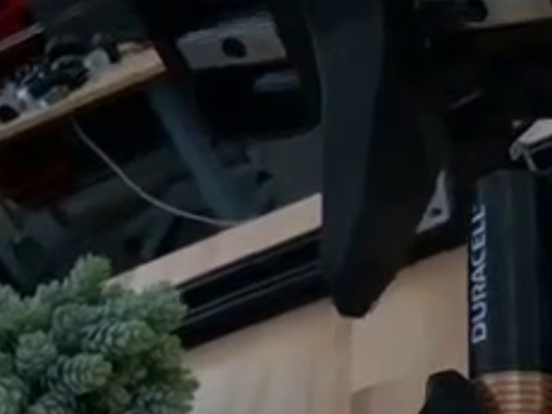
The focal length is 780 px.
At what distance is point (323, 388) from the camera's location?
1.505 ft

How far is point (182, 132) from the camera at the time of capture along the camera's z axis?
9.404 ft

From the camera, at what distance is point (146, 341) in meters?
0.405

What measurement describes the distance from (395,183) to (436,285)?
0.373 m

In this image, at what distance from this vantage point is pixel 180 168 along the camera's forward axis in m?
3.033

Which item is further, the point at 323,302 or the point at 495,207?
the point at 323,302

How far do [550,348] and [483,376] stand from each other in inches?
0.40

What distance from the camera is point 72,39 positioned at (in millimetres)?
2989

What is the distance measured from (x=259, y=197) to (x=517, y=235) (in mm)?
2861

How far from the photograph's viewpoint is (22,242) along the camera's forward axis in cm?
365.0

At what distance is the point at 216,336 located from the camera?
1.900ft

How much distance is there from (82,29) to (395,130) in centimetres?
305.3

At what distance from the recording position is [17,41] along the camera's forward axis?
10.567ft

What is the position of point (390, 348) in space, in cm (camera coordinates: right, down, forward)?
(7.0, 8.6, 46.2)

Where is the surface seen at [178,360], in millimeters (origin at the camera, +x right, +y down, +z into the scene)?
(-50, 82, 421)

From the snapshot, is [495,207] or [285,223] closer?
[495,207]

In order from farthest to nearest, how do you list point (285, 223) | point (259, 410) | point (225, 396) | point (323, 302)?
point (285, 223) → point (323, 302) → point (225, 396) → point (259, 410)

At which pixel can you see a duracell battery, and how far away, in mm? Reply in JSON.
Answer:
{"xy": [514, 331], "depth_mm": 100}
